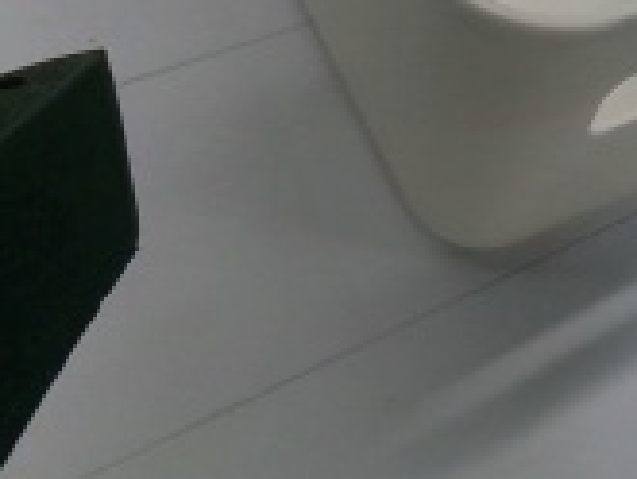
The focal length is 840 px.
Checking pixel (225, 56) against pixel (380, 90), the farther from the camera turns out to be pixel (225, 56).
Along the camera's viewing axis, pixel (461, 338) is 19.5 cm out.
Measured in 3D, the distance from pixel (137, 415) to pixel (225, 56) is 9.8 cm.
